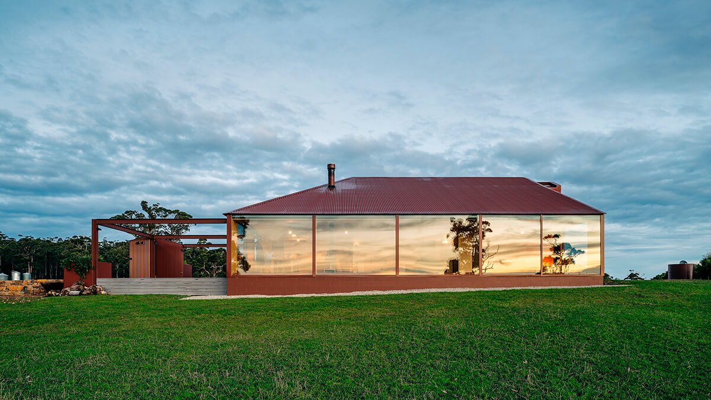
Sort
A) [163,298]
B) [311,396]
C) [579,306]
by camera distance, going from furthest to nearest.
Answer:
[163,298] → [579,306] → [311,396]

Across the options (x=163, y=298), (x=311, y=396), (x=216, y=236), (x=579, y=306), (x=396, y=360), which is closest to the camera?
(x=311, y=396)

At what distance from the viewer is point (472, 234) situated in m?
18.3

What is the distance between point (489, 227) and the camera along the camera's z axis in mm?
18375

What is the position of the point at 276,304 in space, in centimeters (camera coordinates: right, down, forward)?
(-227, 303, 1318)

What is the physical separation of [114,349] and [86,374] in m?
1.41

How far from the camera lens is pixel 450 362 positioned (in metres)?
6.62

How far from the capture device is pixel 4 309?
1414cm

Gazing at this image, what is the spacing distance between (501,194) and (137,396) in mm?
17837

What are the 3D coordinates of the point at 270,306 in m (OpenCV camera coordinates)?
(-2.40, 3.01, 12.84)

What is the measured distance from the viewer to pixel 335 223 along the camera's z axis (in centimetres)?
1811

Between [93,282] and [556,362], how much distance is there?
19.3m

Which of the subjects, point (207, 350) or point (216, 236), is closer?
point (207, 350)

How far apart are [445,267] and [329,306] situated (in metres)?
7.12

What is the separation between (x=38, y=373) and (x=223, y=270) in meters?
29.8

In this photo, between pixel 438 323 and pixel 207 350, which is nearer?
pixel 207 350

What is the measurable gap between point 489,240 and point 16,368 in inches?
614

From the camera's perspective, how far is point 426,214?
18188 millimetres

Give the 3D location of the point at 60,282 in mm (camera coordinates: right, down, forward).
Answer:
(-12960, 3640, 19984)

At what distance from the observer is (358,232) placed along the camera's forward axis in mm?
18219

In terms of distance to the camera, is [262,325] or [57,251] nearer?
[262,325]

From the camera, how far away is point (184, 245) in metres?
27.5

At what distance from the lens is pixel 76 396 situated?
5.61m
